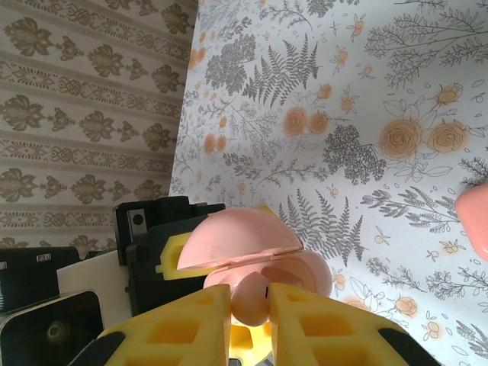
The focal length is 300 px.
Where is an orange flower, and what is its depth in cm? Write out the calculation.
Pixel: (295, 118)
Endpoints: (295, 107), (295, 136)
Span in the image = 136 - 107 = 29 px
Physical span: about 4.1 cm
Depth = focal length * physical span / span in the image = 300 * 4.1 / 29 = 42.4 cm
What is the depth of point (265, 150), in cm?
45.0
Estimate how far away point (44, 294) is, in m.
0.122
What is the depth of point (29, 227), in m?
0.607
